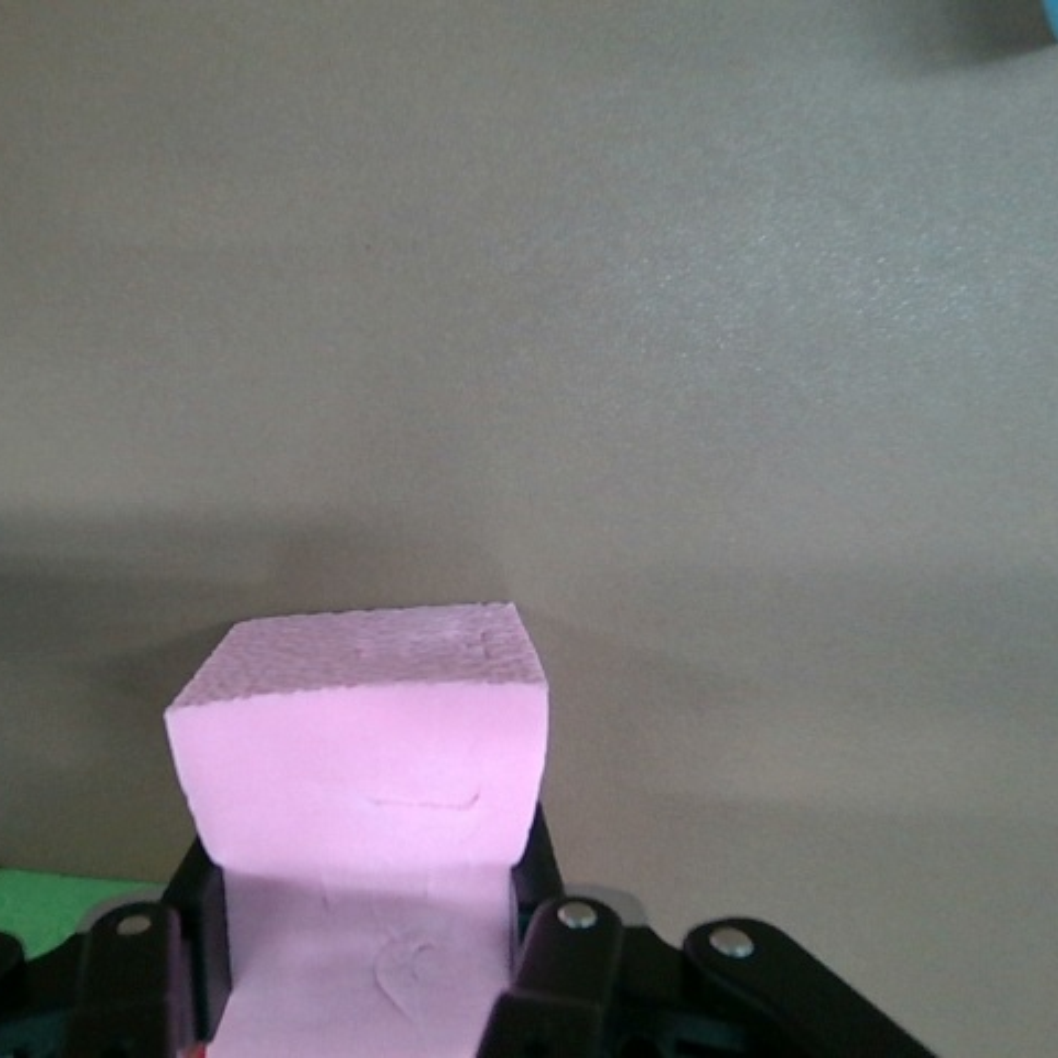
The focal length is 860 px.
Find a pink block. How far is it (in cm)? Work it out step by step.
Position in the image: (362, 750)
Edge pixels: (206, 842), (528, 828)
Size in pixels = √((528 - 206)² + (842 - 828)²) = 322 px
Actual size ≈ 4.9 cm
Depth = focal length · actual size / size in pixels = 860 · 4.9 / 322 = 13.1 cm
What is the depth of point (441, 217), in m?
0.176
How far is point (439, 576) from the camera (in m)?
0.186
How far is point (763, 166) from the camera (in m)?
0.174
